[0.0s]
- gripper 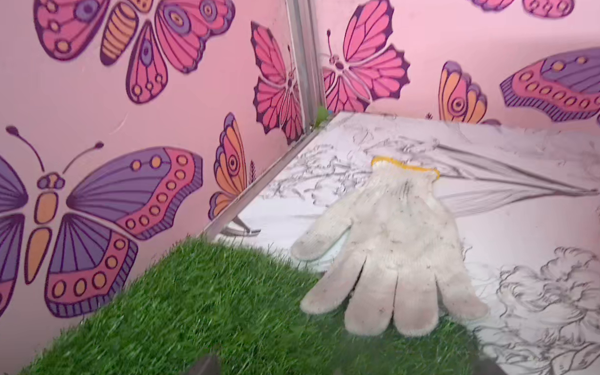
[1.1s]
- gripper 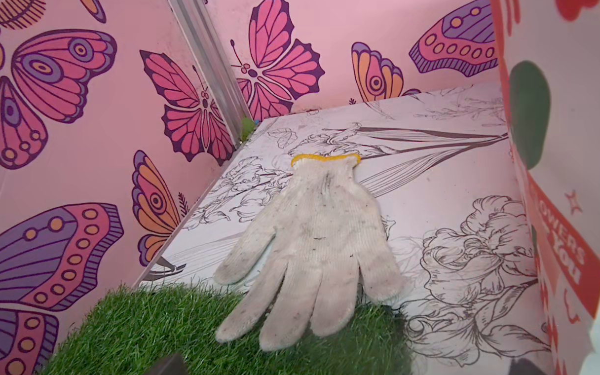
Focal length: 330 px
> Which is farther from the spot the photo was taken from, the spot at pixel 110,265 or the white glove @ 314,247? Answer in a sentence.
The spot at pixel 110,265 sits farther back.
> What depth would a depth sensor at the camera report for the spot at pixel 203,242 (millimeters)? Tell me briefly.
Estimated at 344mm.
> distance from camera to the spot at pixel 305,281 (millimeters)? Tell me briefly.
245mm or so.
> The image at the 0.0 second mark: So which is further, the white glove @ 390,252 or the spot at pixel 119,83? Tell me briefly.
Probably the spot at pixel 119,83.
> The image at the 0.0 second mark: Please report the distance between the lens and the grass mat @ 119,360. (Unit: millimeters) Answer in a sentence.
It's about 229mm away.
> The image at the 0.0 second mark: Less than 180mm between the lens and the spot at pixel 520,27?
no
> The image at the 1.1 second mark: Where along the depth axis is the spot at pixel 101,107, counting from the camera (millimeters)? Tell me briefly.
Approximately 392mm.
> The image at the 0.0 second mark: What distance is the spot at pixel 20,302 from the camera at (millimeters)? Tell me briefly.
Approximately 278mm.
